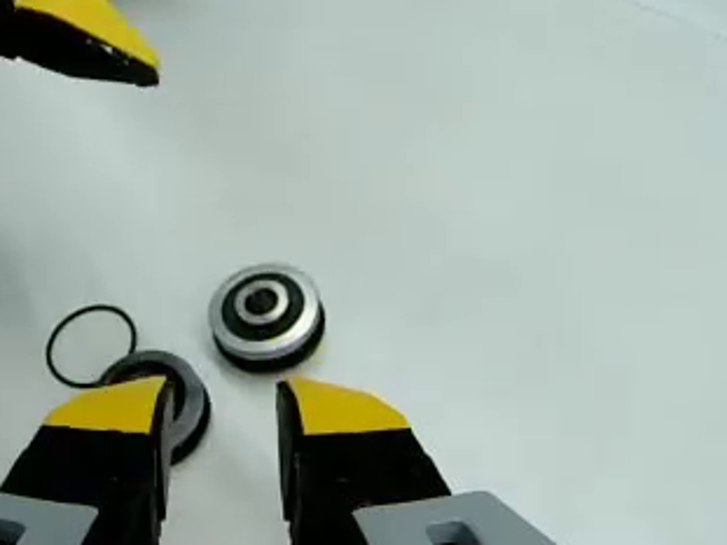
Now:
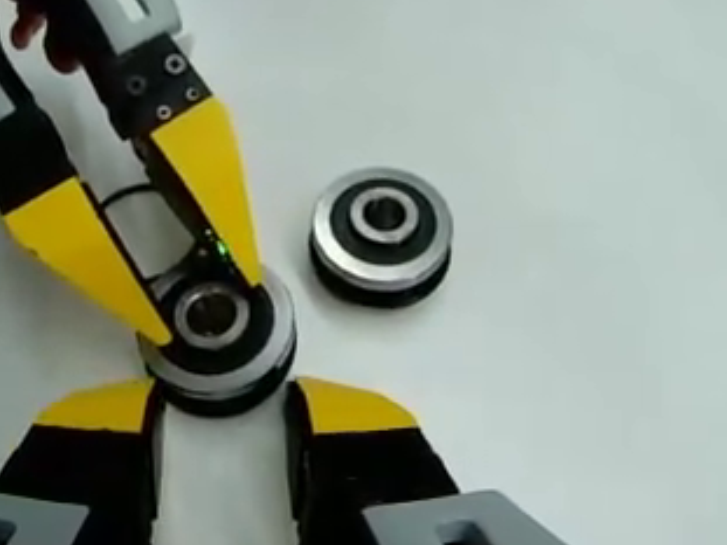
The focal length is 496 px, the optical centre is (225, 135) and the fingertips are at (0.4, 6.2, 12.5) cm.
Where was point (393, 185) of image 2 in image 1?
[269, 277]
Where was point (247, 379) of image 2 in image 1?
[176, 437]
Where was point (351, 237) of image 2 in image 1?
[239, 324]
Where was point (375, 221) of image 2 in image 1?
[256, 308]
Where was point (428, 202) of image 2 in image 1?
[297, 284]
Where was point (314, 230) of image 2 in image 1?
[211, 323]
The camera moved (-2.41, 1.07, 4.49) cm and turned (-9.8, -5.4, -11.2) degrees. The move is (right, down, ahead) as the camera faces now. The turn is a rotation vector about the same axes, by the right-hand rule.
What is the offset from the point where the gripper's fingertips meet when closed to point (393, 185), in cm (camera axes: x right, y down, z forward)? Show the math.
Same point in image 1: (269, 277)
Lens distortion: too large to triangulate
Depth ~ 14.3 cm
Right of the camera ~ 5.1 cm
Down from the camera ~ 1.5 cm
From the fingertips = (right, down, depth) - fingertips = (5.1, 1.5, 14.3) - (0.4, 6.2, 12.5) = (4.7, -4.7, 1.8) cm
Would the fingertips close on that exact spot? no
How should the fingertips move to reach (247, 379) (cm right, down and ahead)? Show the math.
Same point in image 1: (176, 437)
Lens distortion: too large to triangulate
Depth ~ 10.9 cm
Right of the camera ~ 0.5 cm
Down from the camera ~ 5.9 cm
From the fingertips = (right, down, depth) - fingertips = (0.5, 5.9, 10.9) - (0.4, 6.2, 12.5) = (0.1, -0.3, -1.6) cm
Would the fingertips close on that exact spot? yes
